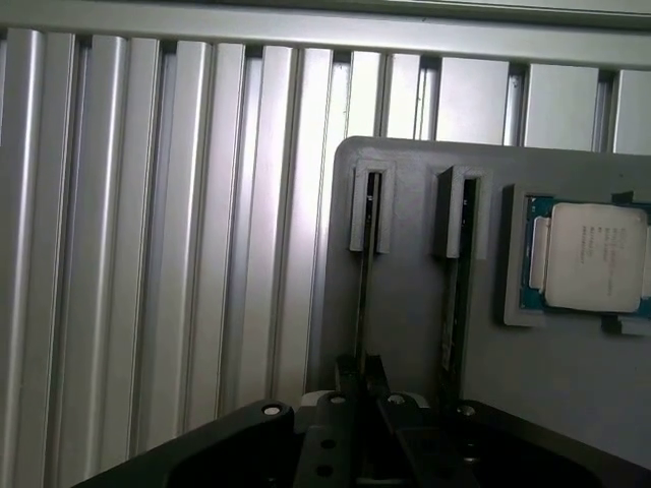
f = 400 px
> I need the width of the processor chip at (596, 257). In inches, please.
1.7 in.
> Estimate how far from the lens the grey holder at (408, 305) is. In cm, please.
17.3 cm.
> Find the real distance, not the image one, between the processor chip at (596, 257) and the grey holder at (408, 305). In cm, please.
7.6 cm.
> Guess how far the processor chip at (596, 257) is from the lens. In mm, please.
156 mm.
